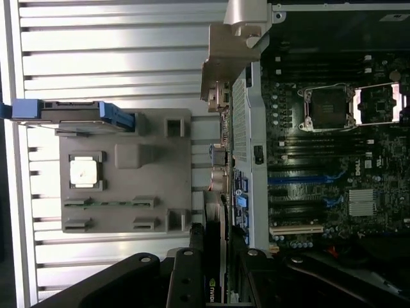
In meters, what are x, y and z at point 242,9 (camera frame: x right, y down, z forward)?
(0.039, -0.153, 0.259)

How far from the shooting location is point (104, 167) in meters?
0.420

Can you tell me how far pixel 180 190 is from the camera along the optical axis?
0.427 metres

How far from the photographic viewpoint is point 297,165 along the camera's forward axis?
416 mm

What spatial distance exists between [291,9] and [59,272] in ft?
1.717

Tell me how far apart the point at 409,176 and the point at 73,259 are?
0.594 metres

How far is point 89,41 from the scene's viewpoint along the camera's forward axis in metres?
0.422

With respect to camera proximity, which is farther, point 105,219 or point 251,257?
point 105,219

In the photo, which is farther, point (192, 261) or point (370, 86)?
point (370, 86)

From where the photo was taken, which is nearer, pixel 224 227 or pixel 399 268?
pixel 224 227

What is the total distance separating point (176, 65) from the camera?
426 mm

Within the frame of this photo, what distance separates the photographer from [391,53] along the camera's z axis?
1.373 feet

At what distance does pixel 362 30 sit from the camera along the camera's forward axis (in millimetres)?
325

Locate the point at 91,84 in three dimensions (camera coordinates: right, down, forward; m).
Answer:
(-0.191, -0.122, 0.424)

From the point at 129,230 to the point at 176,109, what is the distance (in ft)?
0.712

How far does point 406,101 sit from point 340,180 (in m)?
0.150

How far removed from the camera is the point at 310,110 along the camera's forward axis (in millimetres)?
414
